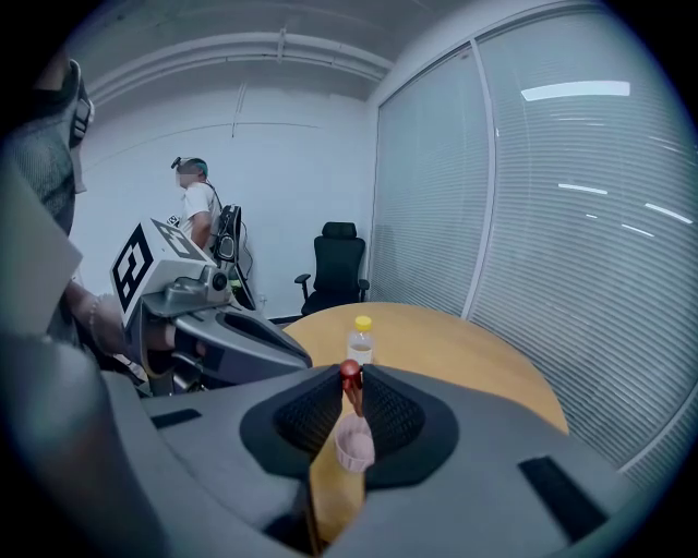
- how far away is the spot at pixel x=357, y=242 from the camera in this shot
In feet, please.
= 5.4
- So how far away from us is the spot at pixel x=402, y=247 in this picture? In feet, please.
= 4.0
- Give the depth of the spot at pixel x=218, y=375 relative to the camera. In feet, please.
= 0.3
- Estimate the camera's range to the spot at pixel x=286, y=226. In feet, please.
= 5.2
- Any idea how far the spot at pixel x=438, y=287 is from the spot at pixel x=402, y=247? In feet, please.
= 1.4
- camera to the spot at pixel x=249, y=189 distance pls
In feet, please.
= 4.4
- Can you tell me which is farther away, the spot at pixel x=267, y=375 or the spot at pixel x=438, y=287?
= spot at pixel x=438, y=287
